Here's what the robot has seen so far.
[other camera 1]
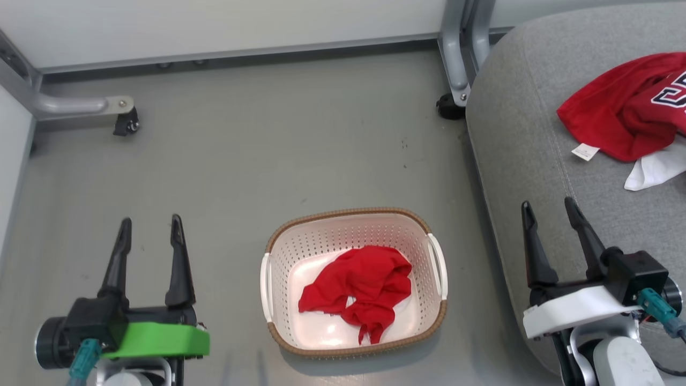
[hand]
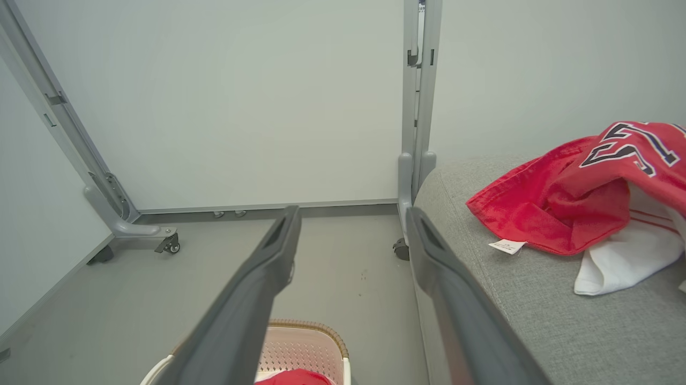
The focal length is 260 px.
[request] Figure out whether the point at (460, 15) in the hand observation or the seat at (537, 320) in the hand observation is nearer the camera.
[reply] The seat at (537, 320) in the hand observation.
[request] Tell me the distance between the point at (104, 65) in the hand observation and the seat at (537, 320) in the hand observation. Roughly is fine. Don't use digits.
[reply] One thousand twenty-two millimetres.
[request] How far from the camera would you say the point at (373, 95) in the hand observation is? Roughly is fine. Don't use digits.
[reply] Six hundred eighty-two millimetres.
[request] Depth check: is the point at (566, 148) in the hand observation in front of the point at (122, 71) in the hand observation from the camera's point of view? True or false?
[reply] True.
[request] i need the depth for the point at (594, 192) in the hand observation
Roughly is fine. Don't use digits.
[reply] Two hundred thirty-four millimetres.
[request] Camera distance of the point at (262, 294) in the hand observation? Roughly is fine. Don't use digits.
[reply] Seventy-five millimetres.
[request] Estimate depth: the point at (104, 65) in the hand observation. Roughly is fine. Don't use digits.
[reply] Six hundred seventy millimetres.
